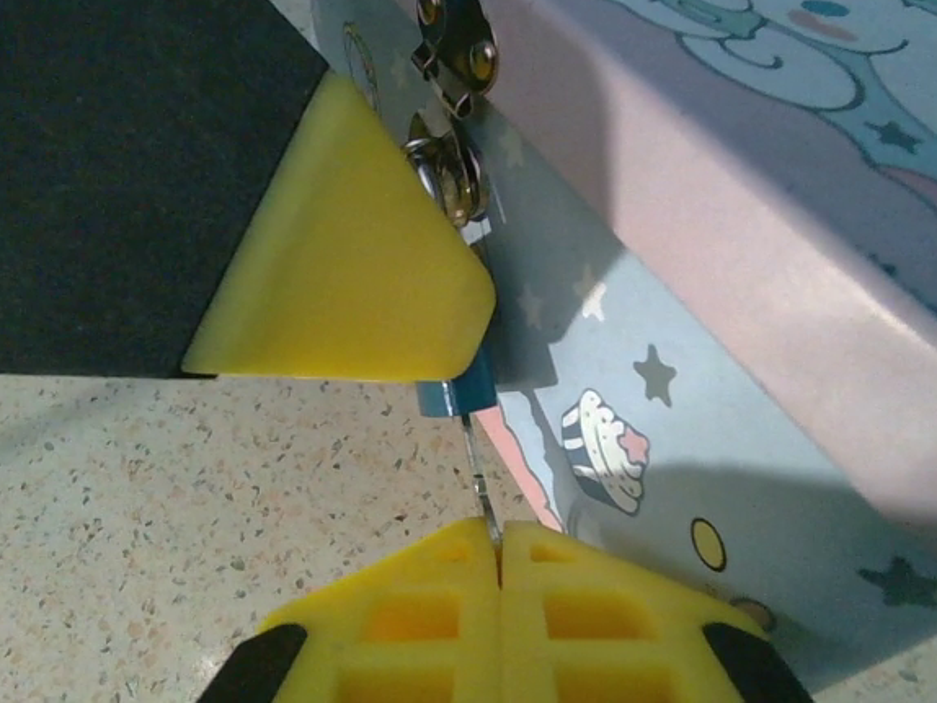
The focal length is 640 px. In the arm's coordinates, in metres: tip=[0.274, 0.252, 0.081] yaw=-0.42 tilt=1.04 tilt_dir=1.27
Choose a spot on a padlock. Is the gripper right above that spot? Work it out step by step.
Padlock: at (452, 395)
Where the gripper would land: (564, 620)
Offset right in the image ≈ -0.005 m
Offset up in the image ≈ 0.020 m
Image right, in the arm's axes = (cos(yaw), sin(yaw)) = (cos(-0.42), sin(-0.42)) = (0.913, -0.408)
Image up, in the arm's axes = (-sin(yaw), cos(yaw)) = (0.408, 0.913)
Move = offset right · image right + offset up · image up = -0.005 · (0.913, -0.408) + 0.020 · (0.408, 0.913) = (0.004, 0.020) m
Goal = tip + move = (0.274, 0.252) + (0.004, 0.020) = (0.278, 0.272) m
Length of the move = √(0.004² + 0.020²) = 0.02040 m
Lined up (within 0.02 m)? 0.02040 ≥ 0.02, so no
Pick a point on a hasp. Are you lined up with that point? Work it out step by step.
Hasp: at (454, 43)
Where the gripper would land: (564, 620)
Offset right in the image ≈ 0.005 m, ignoring height (the point only appears left of the landing spot because of the viewpoint)
Offset up in the image ≈ 0.050 m
Image right, in the arm's axes = (cos(yaw), sin(yaw)) = (cos(-0.42), sin(-0.42)) = (0.913, -0.408)
Image up, in the arm's axes = (-sin(yaw), cos(yaw)) = (0.408, 0.913)
Move = offset right · image right + offset up · image up = 0.005 · (0.913, -0.408) + 0.050 · (0.408, 0.913) = (0.025, 0.044) m
Goal = tip + move = (0.274, 0.252) + (0.025, 0.044) = (0.299, 0.296) m
Length of the move = √(0.025² + 0.044²) = 0.051 m
Lined up (within 0.02 m)? 0.051 ≥ 0.02, so no
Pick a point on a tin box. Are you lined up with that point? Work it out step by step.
Tin box: at (751, 247)
Where the gripper would land: (564, 620)
Offset right in the image ≈ 0.032 m
Offset up in the image ≈ 0.013 m
Image right, in the arm's axes = (cos(yaw), sin(yaw)) = (cos(-0.42), sin(-0.42)) = (0.913, -0.408)
Image up, in the arm's axes = (-sin(yaw), cos(yaw)) = (0.408, 0.913)
Move = offset right · image right + offset up · image up = 0.032 · (0.913, -0.408) + 0.013 · (0.408, 0.913) = (0.035, -0.001) m
Goal = tip + move = (0.274, 0.252) + (0.035, -0.001) = (0.309, 0.251) m
Length of the move = √(0.035² + (-0.001)²) = 0.035 m
Lined up (within 0.02 m)? 0.035 ≥ 0.02, so no
